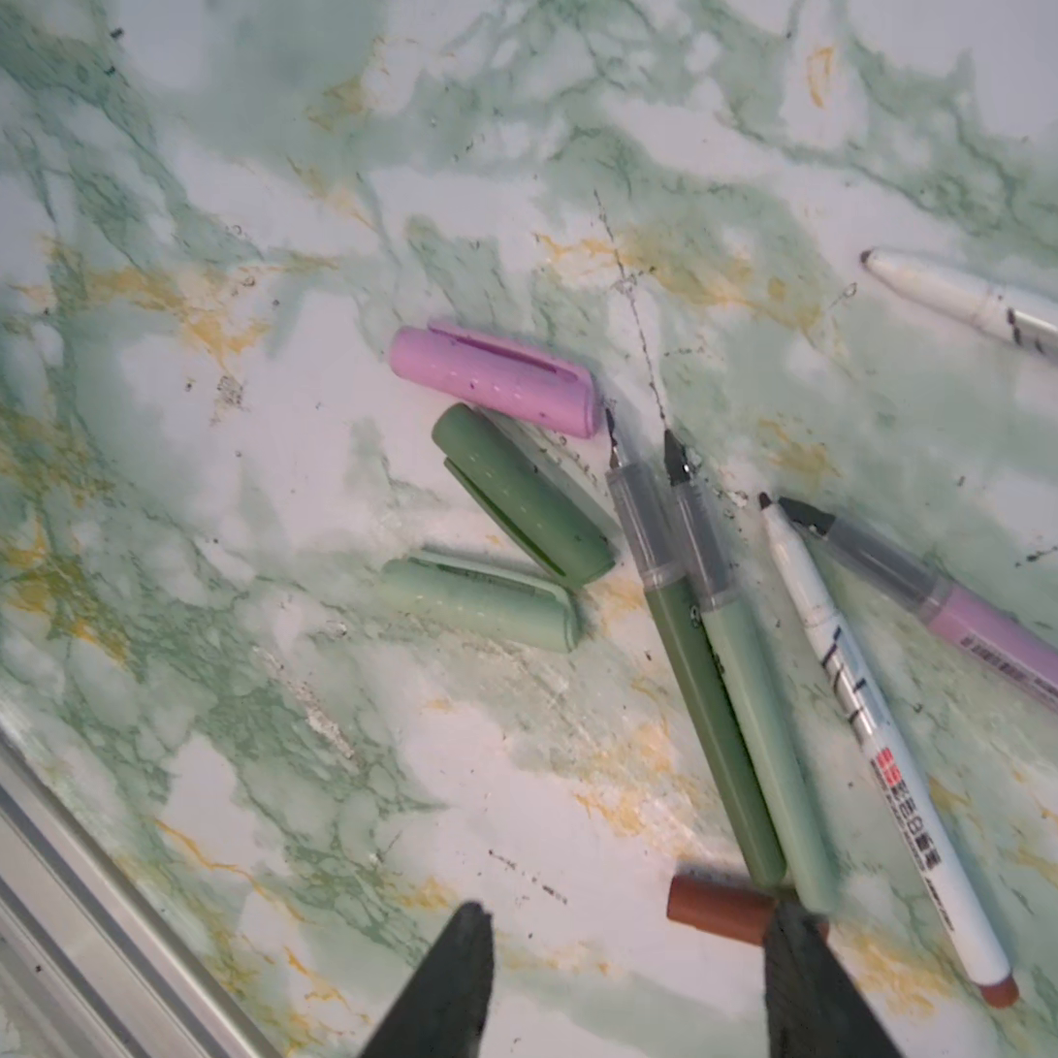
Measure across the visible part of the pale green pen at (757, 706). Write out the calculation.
Actual span ≈ 12.5 cm
Opposite edges: (666, 430), (826, 914)
Apparent span = √((826 - 666)² + (914 - 430)²) = 510 px
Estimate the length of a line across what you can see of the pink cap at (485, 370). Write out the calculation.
Actual span ≈ 5.8 cm
Opposite edges: (394, 339), (600, 409)
Apparent span = √((600 - 394)² + (409 - 339)²) = 218 px
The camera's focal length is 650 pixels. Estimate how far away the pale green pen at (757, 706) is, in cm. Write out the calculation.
Distance = focal length · actual span / apparent span = 650 · 12.5 / 510 = 15.9 cm
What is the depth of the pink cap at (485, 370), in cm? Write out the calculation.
Distance = focal length · actual span / apparent span = 650 · 5.8 / 218 = 17.3 cm
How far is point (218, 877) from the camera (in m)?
0.221
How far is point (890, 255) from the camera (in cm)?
14.9
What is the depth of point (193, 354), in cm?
19.9
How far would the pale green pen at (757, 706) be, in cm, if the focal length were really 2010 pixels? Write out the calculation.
Distance = focal length · actual span / apparent span = 2010 · 12.5 / 510 = 49.3 cm
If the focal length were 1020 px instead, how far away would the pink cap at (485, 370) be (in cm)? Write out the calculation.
Distance = focal length · actual span / apparent span = 1020 · 5.8 / 218 = 27.1 cm
